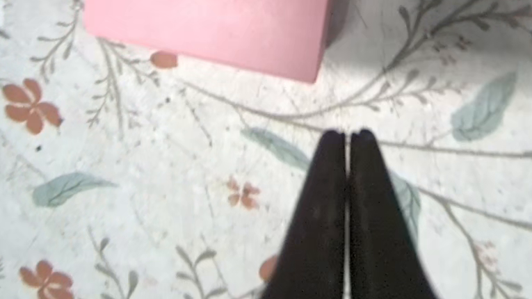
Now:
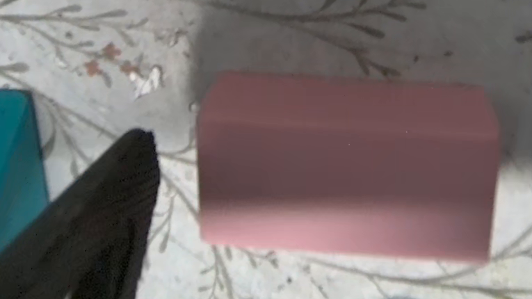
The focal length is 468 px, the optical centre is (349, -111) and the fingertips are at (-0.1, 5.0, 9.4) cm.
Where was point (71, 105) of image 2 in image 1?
out of view
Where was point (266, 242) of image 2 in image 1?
[138, 36]
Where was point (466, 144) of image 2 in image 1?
out of view
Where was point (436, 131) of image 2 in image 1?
out of view
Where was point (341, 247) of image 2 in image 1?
[195, 50]
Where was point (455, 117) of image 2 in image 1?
out of view
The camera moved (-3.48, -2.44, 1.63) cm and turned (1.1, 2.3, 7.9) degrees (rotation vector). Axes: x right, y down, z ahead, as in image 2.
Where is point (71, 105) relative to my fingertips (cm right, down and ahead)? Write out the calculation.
Match in image 1: out of view, so can't triangulate
Estimated depth ≈ 11.0 cm
Right of the camera ≈ -6.5 cm
Down from the camera ≈ 4.8 cm
From the fingertips = (right, down, depth) - fingertips = (-6.5, 4.8, 11.0) - (-0.1, 5.0, 9.4) = (-6.4, -0.2, 1.6) cm
Between the fingers? no
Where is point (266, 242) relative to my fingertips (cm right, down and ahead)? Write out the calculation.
Match in image 1: (138, 36)
Lens distortion: small
Without the rotation = (138, 36) rotated by (-1.1, -2.3, -7.9) degrees = (137, 78)
Parallax in y = 78 - 242 = -164 px
Pixels from centre = 78 - (-111) = 189 px
Depth = (focal length × move down - pixels from centre × move ahead) / parallax = (468 × (-2.44) - 189 × 1.63) / (-164) = (-1141.92 - 308.07) / (-164) = -1449.99 / (-164) = 8.8 cm
Right of the camera ≈ -1.6 cm
Down from the camera ≈ 6.3 cm
From the fingertips = (right, down, depth) - fingertips = (-1.6, 6.3, 8.8) - (-0.1, 5.0, 9.4) = (-1.5, 1.3, -0.6) cm
Between the fingers? yes
